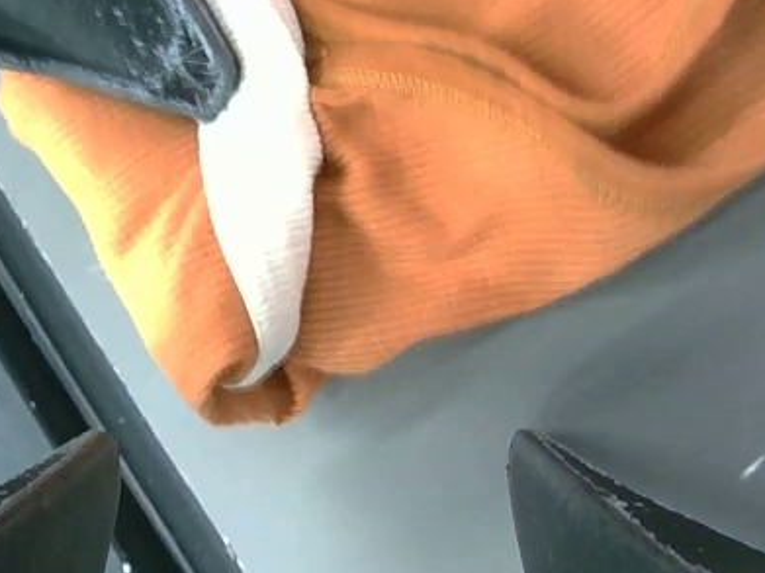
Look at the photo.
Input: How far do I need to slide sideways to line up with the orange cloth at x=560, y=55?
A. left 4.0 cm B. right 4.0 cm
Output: B. right 4.0 cm
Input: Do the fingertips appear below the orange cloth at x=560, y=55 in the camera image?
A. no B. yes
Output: B. yes
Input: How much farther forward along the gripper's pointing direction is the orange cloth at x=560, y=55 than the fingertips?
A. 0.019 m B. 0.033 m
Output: B. 0.033 m
